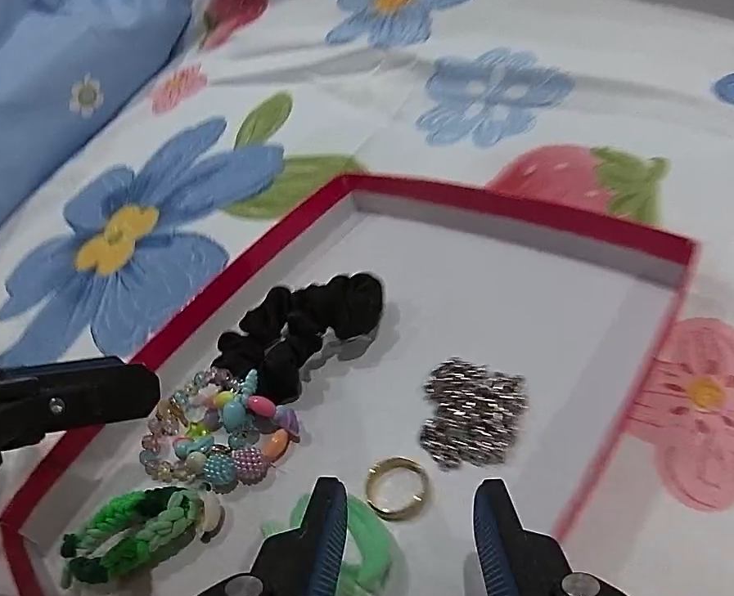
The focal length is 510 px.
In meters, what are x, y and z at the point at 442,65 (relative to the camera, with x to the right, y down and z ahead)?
(0.055, -0.182, 0.360)

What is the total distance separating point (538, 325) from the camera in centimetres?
20.5

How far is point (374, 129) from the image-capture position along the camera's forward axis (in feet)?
1.190

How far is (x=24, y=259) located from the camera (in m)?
0.416

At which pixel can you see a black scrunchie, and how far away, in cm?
(304,325), 22.2 cm

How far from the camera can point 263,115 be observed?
1.377ft

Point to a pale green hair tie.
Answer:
[370,550]

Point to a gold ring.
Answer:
(398, 486)

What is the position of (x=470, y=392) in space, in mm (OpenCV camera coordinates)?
(40, 36, 187)

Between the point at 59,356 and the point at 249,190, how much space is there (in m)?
0.176

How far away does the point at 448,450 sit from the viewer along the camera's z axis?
0.576 feet

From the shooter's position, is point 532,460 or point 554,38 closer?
point 532,460

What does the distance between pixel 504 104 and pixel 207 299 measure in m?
0.236

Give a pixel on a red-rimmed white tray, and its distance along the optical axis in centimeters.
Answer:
(517, 211), 23.9 centimeters

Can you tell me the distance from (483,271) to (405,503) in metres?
0.120

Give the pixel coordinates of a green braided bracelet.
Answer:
[132, 530]

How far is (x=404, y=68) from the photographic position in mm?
380

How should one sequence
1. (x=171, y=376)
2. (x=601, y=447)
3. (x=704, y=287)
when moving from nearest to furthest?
(x=601, y=447) < (x=704, y=287) < (x=171, y=376)

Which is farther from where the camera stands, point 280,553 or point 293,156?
point 293,156

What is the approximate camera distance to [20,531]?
194 mm

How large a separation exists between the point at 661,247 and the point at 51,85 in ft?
2.098

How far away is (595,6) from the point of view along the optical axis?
325 mm
